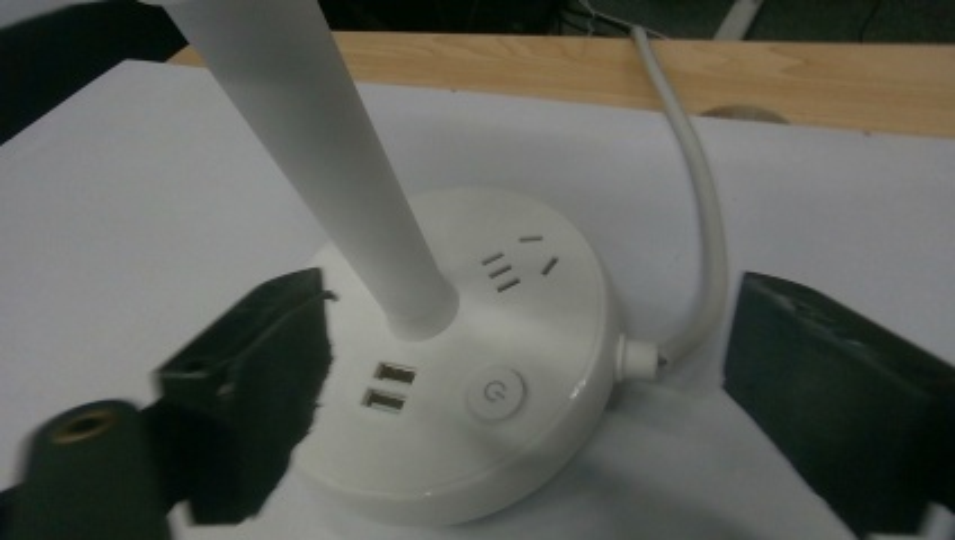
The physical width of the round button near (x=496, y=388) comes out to 1.5 centimetres.
